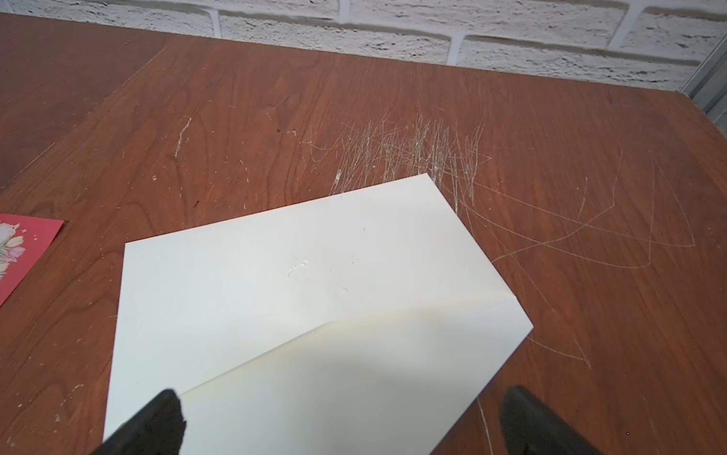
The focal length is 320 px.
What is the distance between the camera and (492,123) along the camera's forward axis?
31.5 cm

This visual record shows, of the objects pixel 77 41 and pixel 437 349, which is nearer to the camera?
pixel 437 349

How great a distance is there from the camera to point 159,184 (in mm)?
235

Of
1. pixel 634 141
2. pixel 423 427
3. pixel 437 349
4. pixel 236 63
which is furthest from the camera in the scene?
pixel 236 63

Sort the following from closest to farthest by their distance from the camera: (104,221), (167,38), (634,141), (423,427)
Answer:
(423,427)
(104,221)
(634,141)
(167,38)

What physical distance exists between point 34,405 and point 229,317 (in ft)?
0.308

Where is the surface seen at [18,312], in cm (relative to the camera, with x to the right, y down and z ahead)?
(-19.5, 4.5, 17.0)

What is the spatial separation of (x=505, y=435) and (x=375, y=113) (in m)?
0.269

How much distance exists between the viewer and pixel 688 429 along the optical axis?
16.9 centimetres

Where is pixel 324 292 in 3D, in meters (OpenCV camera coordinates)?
(-0.024, 0.036, 0.191)

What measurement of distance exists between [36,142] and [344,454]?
33.1 centimetres

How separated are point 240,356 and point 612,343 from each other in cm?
20.4

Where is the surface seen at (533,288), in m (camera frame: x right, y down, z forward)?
(0.104, 0.035, 0.209)

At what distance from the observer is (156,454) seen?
79 millimetres

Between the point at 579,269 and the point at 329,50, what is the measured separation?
36.4 centimetres

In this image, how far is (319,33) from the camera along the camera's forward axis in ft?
1.337

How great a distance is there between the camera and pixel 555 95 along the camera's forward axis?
35.3cm

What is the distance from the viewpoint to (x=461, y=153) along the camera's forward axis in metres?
0.285

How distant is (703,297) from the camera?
0.216 metres

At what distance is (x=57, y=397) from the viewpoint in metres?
0.149

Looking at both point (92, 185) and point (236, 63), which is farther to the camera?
point (236, 63)

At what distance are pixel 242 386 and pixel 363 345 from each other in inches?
2.48

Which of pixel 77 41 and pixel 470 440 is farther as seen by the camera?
pixel 77 41
